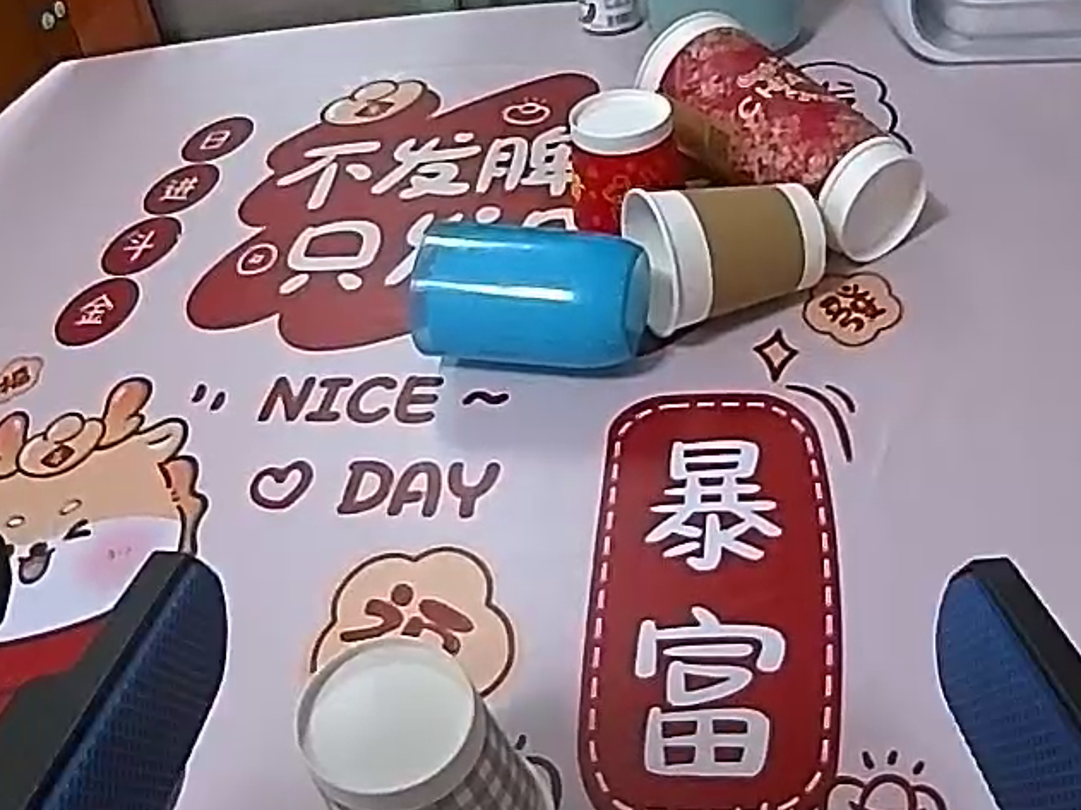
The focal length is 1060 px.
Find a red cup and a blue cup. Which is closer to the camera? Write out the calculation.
Red cup: pixel (624, 136), depth ≈ 52.7 cm
Blue cup: pixel (538, 297), depth ≈ 47.6 cm
Compare the depths: 47.6 < 52.7
Closer to the camera: blue cup
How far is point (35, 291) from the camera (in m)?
0.628
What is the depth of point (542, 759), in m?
0.348
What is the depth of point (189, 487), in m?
0.475
